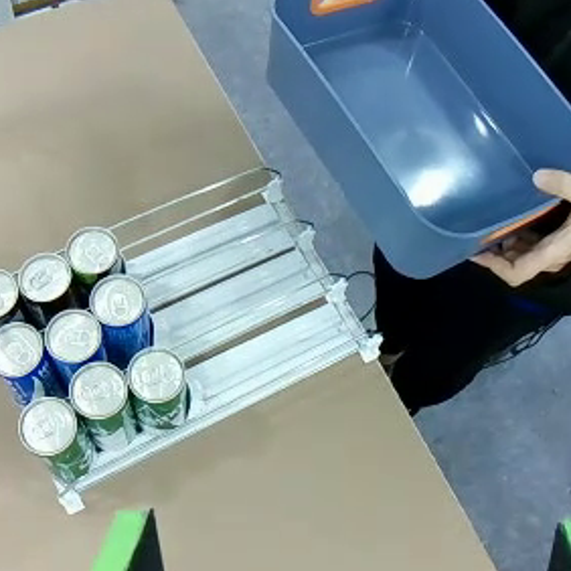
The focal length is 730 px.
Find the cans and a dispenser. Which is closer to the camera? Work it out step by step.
Cans: pixel (71, 357), depth ~ 61.0 cm
Dispenser: pixel (239, 282), depth ~ 81.9 cm
Depths: 61.0 < 81.9
Closer: cans
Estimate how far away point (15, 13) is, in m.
1.925
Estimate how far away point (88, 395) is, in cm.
60.1
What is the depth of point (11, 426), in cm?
71.3
